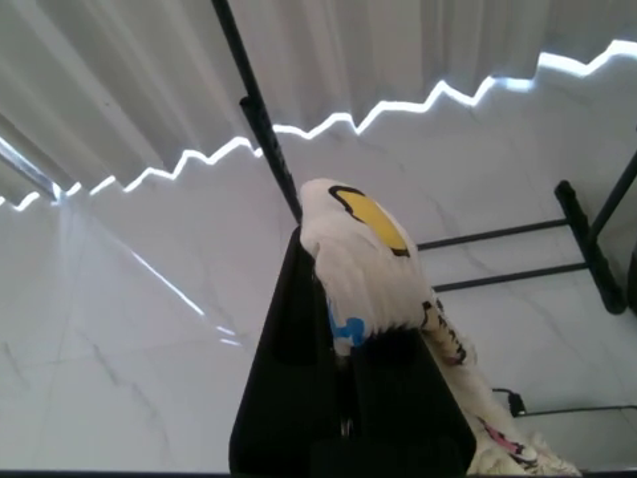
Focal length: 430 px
Let me know the depth of the spot at (94, 80).
Approximately 1.40 m

What's the depth of the spot at (108, 329) in this frame?
Approximately 1.37 m

Which lies at the greater depth: the spot at (542, 356) or the spot at (377, 132)?
The spot at (377, 132)

Could you tell me how far apart the spot at (94, 80) and the spot at (542, 356) really are?
Approximately 1.58 m

checking depth order, the spot at (291, 29) or the spot at (519, 357) nearer the camera?
The spot at (519, 357)

